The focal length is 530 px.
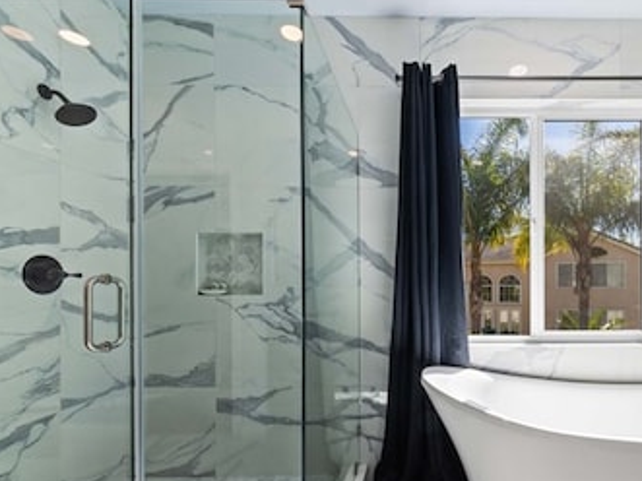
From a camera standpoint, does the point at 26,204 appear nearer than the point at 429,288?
Yes

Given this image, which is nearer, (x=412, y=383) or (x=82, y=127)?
(x=82, y=127)

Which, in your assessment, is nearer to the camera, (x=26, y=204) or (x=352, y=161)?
(x=26, y=204)

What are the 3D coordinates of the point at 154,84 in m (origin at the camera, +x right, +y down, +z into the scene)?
(-0.44, -0.43, 1.68)

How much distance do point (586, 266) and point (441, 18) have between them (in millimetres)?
1465

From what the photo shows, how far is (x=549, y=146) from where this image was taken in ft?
8.83

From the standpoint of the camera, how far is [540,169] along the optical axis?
105 inches

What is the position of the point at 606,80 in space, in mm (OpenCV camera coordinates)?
(1426, -802, 2506)

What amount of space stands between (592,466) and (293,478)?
91 centimetres

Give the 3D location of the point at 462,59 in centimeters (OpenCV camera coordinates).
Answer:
(72, -90, 266)

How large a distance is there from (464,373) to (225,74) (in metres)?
1.46

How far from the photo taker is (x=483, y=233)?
2698 mm

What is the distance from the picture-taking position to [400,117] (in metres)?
2.65

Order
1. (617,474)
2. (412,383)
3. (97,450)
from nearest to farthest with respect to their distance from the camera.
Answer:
1. (617,474)
2. (97,450)
3. (412,383)

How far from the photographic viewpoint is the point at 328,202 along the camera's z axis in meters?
2.08

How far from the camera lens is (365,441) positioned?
8.39ft

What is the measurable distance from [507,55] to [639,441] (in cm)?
197

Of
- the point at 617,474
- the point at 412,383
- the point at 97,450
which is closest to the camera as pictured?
the point at 617,474

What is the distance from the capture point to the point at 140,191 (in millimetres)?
1635

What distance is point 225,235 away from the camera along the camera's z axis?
162 cm

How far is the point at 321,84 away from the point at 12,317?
1.22m

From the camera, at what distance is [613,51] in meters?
2.54

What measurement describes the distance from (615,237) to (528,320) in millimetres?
644
